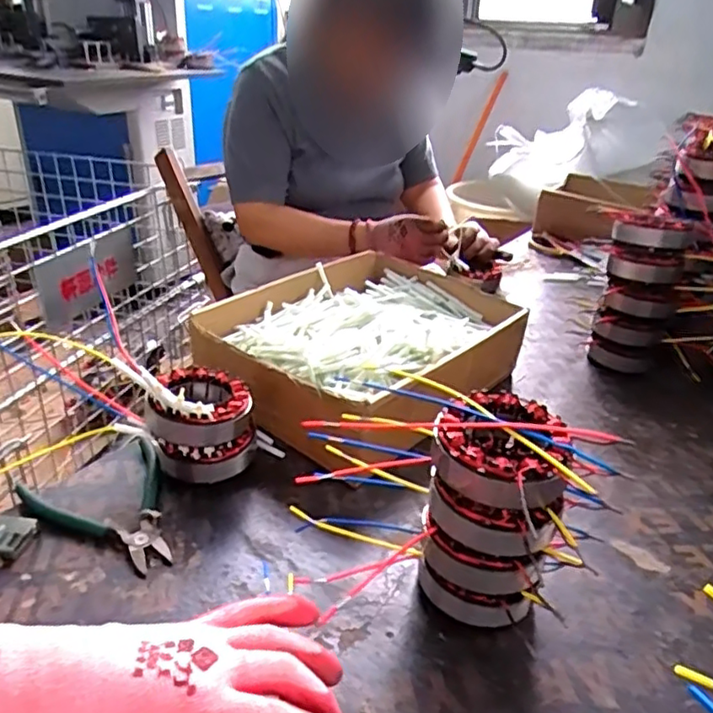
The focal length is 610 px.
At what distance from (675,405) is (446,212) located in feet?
2.13

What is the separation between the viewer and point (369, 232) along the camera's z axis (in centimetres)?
97.1

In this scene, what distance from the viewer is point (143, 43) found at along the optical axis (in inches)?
65.53

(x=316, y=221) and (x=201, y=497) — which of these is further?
(x=316, y=221)

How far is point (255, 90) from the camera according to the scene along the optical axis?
972 mm

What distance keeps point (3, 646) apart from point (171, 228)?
1.11 metres

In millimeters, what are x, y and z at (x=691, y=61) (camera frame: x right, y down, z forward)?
(909, -802, 1663)

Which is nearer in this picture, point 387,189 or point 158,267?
point 387,189

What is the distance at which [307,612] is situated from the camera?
0.37 m

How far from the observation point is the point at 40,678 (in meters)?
0.28

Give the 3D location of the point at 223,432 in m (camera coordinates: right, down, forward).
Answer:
(-0.110, 0.063, 0.508)

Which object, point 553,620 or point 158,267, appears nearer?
point 553,620

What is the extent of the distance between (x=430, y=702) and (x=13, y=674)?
0.785ft

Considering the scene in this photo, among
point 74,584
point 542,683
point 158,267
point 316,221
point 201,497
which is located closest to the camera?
point 542,683

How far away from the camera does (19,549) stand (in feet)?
1.52

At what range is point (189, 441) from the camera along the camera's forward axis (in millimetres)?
503

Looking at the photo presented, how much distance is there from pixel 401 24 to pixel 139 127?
1134mm

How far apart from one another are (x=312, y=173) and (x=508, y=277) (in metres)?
0.37

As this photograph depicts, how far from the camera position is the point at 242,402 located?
0.52 m

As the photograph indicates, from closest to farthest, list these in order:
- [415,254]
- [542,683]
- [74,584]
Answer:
[542,683]
[74,584]
[415,254]

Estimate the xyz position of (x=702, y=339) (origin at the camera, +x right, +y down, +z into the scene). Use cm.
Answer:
(43.4, -2.2, 76.9)

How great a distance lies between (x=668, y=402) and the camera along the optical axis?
0.71m

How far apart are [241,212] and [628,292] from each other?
2.104ft
